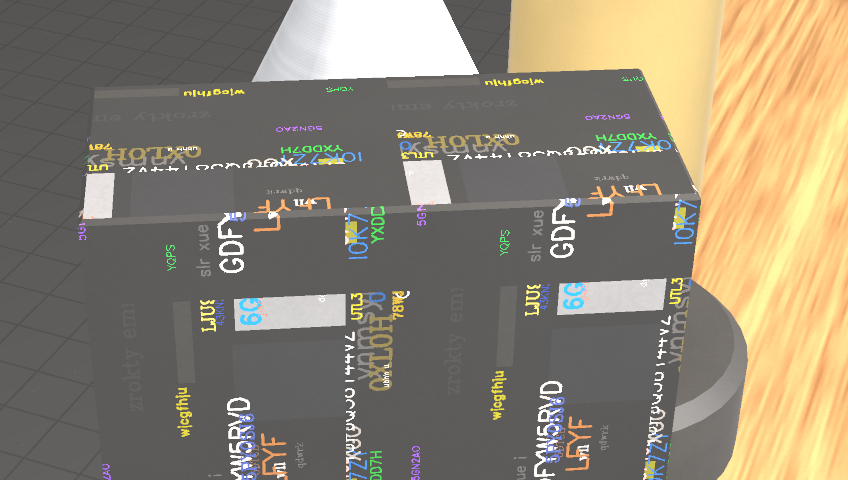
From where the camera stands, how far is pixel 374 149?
28.4 centimetres

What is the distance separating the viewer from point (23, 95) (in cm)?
203.7

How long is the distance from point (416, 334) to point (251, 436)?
1.31 inches

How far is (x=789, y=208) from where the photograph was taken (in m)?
0.591

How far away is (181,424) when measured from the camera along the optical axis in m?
0.287

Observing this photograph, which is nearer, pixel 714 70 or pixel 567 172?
pixel 567 172

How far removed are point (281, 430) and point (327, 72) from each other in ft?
0.255

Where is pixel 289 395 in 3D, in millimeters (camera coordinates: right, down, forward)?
(-22, 25, 286)

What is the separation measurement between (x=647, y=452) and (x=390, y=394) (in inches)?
1.86

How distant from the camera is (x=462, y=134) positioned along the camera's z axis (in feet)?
0.947

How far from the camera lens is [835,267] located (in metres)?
0.561

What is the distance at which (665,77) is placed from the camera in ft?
1.326

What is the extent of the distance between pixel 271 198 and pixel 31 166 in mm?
1684

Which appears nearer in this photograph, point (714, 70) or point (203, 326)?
point (203, 326)

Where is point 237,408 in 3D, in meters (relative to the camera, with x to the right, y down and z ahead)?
(-0.031, 0.028, 0.287)

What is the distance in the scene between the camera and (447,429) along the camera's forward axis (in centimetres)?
29.4

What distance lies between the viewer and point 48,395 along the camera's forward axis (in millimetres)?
1572

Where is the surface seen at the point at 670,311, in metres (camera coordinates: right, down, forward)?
(0.040, 0.012, 0.286)

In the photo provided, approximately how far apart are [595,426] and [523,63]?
0.139 meters

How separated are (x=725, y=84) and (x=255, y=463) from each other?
409 mm

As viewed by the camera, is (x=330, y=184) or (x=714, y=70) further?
(x=714, y=70)
